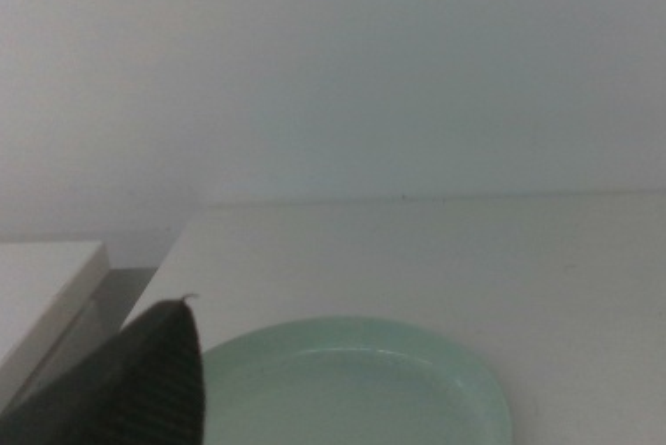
The gripper, to aim squarely at the mint green bowl at (357, 396), must move in the image down.
Measured sideways from the fingers, the position of the mint green bowl at (357, 396) is 3.6 centimetres to the left.
Projected onto the approach axis, the distance from the fingertips to the mint green bowl at (357, 396) comes to 24.2 centimetres.
